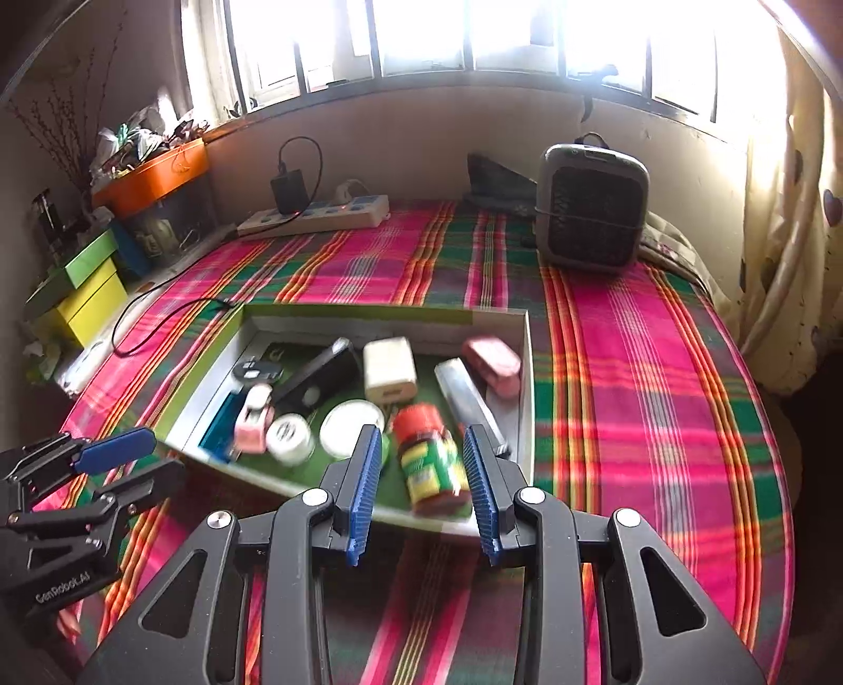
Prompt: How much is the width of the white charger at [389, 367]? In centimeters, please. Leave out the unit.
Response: 3.4

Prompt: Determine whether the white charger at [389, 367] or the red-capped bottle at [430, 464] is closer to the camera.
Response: red-capped bottle

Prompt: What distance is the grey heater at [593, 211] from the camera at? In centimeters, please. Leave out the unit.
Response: 26.2

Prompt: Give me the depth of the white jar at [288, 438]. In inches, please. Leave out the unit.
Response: 7.0

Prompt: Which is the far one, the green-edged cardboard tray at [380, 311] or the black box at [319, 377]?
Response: green-edged cardboard tray

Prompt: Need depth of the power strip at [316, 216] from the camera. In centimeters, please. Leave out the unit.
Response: 43.1

